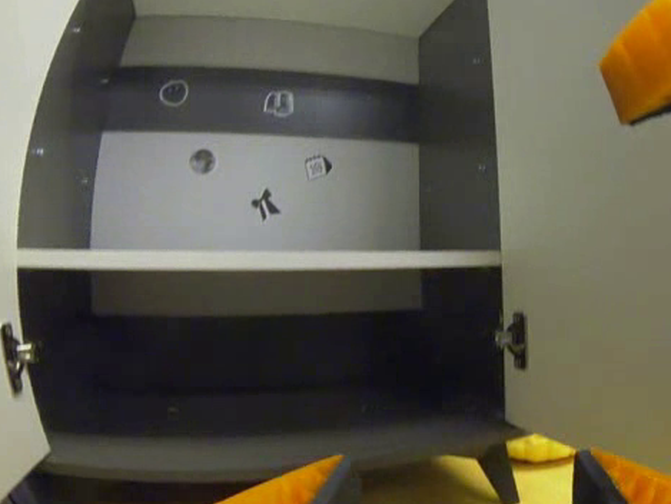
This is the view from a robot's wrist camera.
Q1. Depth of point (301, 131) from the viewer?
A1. Estimated at 672 mm.

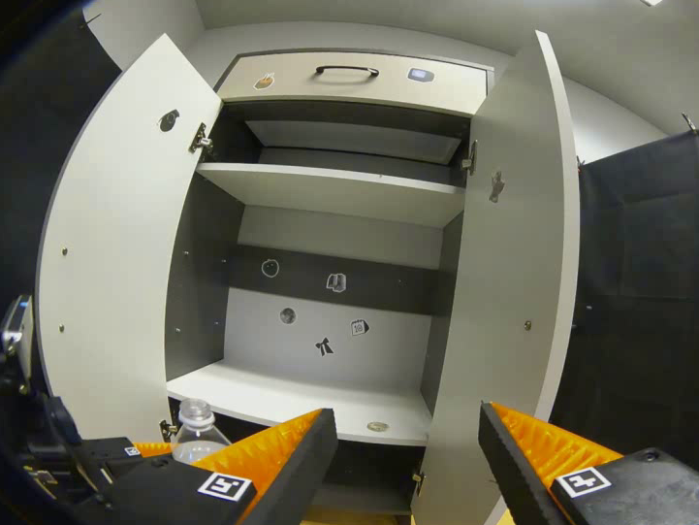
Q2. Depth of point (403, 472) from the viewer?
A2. Estimated at 278 mm.

